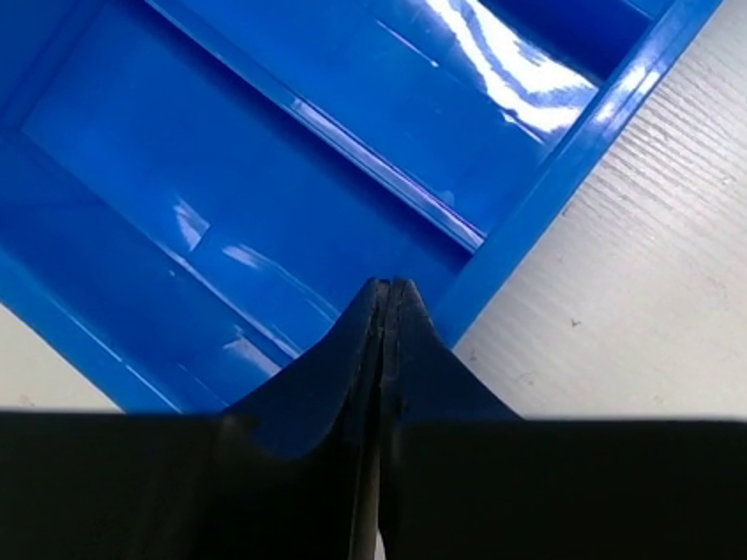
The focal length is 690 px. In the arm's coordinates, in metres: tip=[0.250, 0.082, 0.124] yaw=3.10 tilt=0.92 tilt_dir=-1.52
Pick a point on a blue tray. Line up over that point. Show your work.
Blue tray: at (218, 53)
Where the gripper would land: (441, 270)
Error right in the picture ≈ -0.065 m
Error up in the picture ≈ 0.069 m
Picture right, in the arm's axes = (cos(yaw), sin(yaw)) = (cos(3.10), sin(3.10)) = (-0.999, 0.042)
Picture up, in the arm's axes = (-sin(yaw), cos(yaw)) = (-0.042, -0.999)
Move = error right × picture right + error up × picture up = -0.065 × (-0.999, 0.042) + 0.069 × (-0.042, -0.999) = (0.062, -0.072) m
New position = tip + move = (0.250, 0.082) + (0.062, -0.072) = (0.312, 0.010) m
Distance to move = √(0.062² + (-0.072)²) = 0.095 m
Lined up before moving (within 0.02 m)? 0.095 ≥ 0.02, so no
